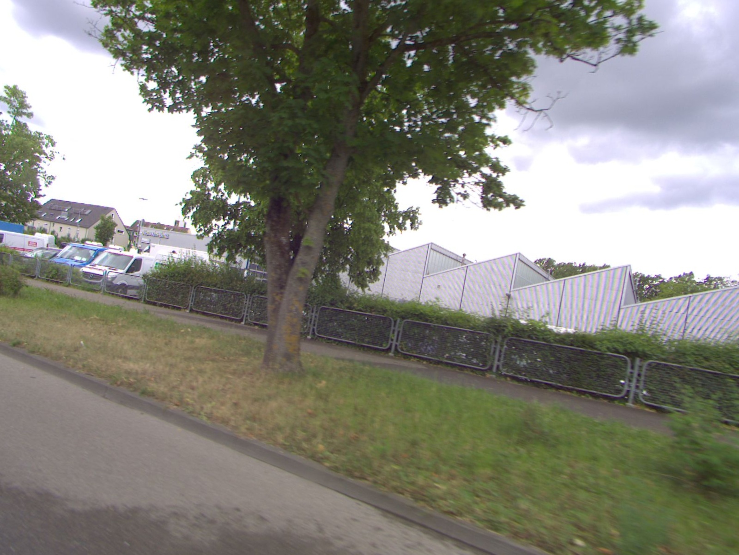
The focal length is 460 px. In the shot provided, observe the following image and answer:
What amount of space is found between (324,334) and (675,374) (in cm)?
780

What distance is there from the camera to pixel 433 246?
1917 inches

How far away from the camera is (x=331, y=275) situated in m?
13.9

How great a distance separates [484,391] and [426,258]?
41488 mm

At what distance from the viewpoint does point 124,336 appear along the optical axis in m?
7.74

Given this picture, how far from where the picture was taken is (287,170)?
19.8 feet

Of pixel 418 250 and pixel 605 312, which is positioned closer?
pixel 605 312

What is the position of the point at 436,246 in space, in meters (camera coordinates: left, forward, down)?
(-7.09, 49.27, -3.15)

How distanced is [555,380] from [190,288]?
449 inches

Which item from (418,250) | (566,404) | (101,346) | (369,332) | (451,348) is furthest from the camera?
(418,250)

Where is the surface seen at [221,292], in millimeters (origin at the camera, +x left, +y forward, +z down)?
(4738, 14340, 444)

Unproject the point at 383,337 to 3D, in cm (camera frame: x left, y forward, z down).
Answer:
(-35, 1155, 147)

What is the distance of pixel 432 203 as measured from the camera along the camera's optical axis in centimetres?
952

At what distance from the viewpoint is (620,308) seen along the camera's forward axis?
127 ft

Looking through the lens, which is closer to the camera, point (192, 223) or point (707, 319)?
point (192, 223)

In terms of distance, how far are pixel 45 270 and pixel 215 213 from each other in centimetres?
1196

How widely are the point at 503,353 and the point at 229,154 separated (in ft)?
22.8

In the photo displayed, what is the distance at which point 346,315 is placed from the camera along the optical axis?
1207 centimetres

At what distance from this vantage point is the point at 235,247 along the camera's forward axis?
1422cm

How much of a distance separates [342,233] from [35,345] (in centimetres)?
1054

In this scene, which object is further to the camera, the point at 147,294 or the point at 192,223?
the point at 147,294

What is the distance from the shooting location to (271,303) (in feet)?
20.3

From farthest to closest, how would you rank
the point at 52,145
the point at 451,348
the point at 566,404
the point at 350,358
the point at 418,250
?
the point at 418,250
the point at 52,145
the point at 451,348
the point at 350,358
the point at 566,404
